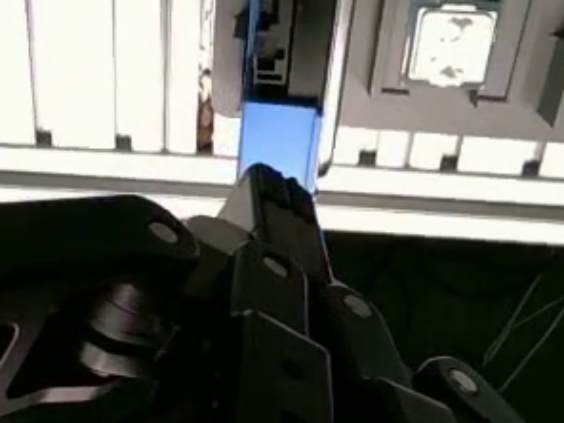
Can I get the width of the small square silver processor chip?
A. 3.5 cm
B. 13.4 cm
C. 6.8 cm
A.
